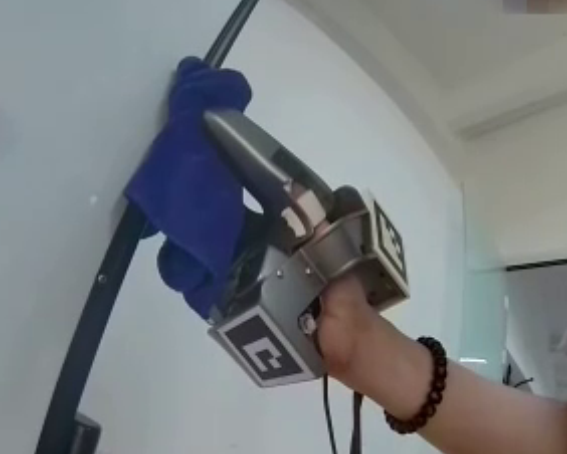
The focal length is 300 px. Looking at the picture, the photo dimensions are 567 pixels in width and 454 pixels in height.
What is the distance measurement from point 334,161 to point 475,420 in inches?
34.28

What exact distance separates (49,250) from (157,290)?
1.394ft

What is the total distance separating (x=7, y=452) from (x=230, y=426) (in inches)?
20.85

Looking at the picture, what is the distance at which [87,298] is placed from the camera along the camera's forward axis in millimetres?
147

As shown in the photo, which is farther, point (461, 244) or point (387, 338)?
point (461, 244)

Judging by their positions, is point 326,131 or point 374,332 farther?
point 326,131

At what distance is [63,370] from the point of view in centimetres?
12.5

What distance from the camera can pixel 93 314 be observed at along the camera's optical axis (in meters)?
0.148

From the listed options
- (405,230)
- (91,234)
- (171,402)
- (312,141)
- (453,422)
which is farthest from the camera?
(405,230)

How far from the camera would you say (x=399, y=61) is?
2.039 metres

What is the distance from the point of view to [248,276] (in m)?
0.189

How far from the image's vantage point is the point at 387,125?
1.312 m

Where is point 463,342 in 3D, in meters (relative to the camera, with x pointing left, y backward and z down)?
(-0.869, -1.305, 0.486)

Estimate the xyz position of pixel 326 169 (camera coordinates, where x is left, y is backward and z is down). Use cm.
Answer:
(-13.0, -95.2, -17.2)

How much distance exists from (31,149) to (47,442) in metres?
0.164

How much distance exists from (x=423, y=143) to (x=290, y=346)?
158.5cm

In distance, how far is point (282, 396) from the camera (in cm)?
61.7

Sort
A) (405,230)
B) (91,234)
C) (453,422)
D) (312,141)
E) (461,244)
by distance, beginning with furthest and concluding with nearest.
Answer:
(461,244), (405,230), (312,141), (453,422), (91,234)

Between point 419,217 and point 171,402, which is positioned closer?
point 171,402

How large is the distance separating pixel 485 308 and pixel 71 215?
75.96 inches

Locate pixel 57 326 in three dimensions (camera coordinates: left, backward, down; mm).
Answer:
(120, -127, 48)

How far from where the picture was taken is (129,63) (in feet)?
0.611

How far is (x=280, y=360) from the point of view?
0.564 ft
